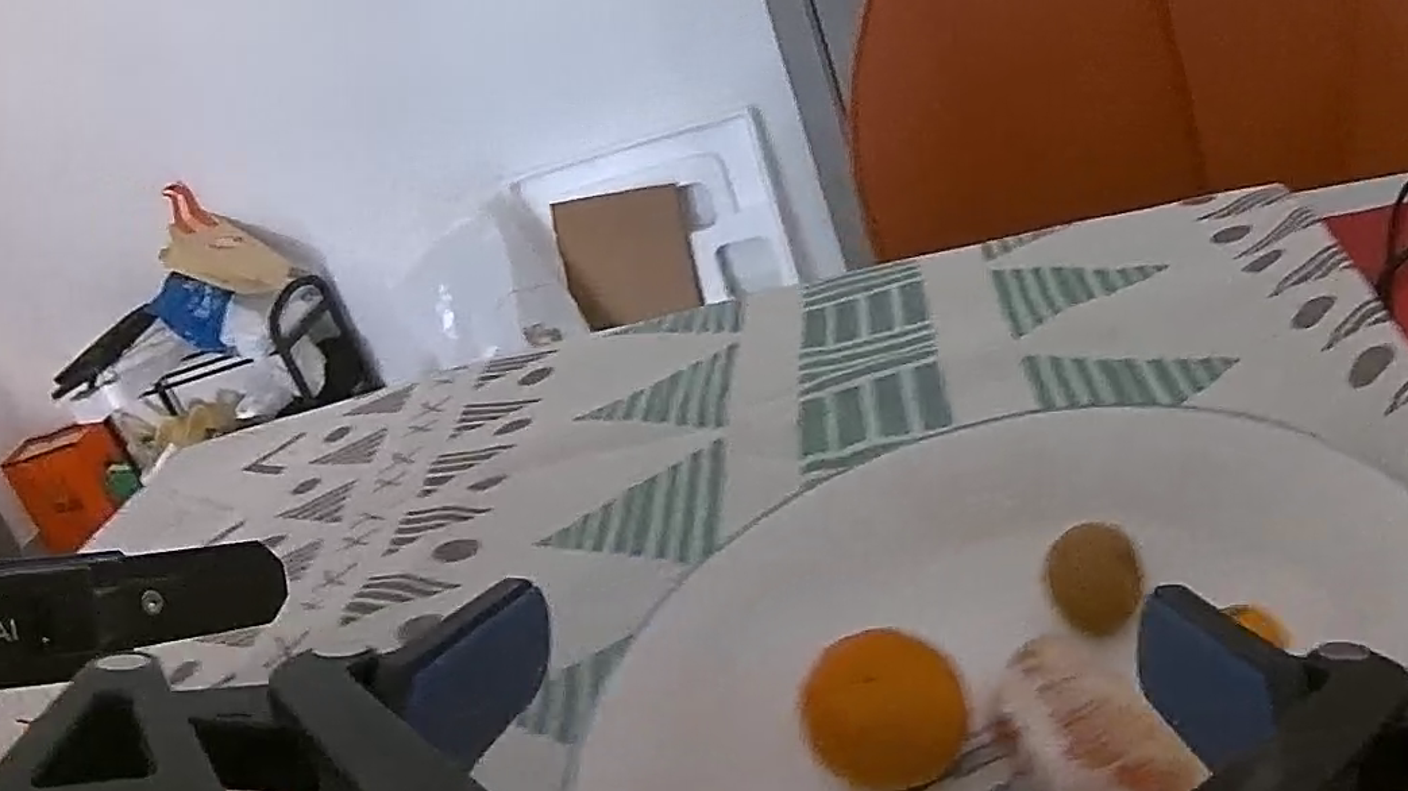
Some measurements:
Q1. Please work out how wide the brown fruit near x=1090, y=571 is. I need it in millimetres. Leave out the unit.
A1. 24

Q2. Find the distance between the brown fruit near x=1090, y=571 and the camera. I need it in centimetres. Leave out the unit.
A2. 23.7

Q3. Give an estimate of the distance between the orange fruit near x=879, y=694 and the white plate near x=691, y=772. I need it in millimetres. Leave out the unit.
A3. 48

